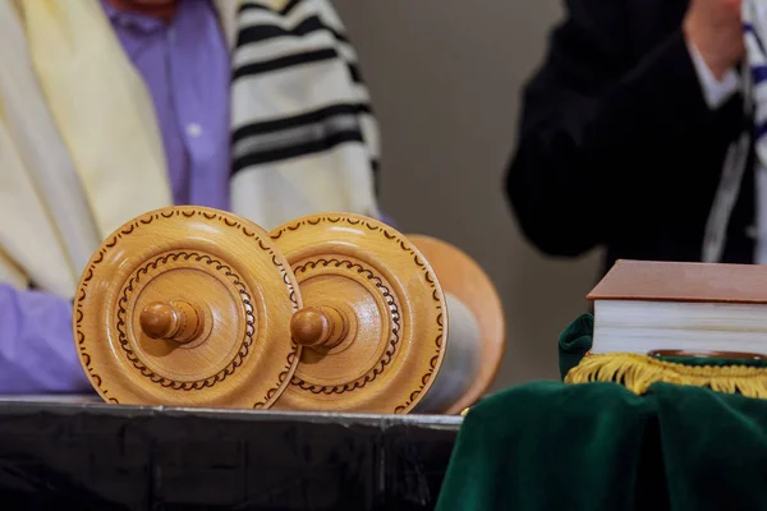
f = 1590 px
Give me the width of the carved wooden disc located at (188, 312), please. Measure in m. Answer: The carved wooden disc located at (188, 312): about 0.19 metres.
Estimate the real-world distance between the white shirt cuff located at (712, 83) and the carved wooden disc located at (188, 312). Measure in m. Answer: approx 1.02 metres
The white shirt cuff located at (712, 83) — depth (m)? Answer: I'd estimate 2.15 metres.
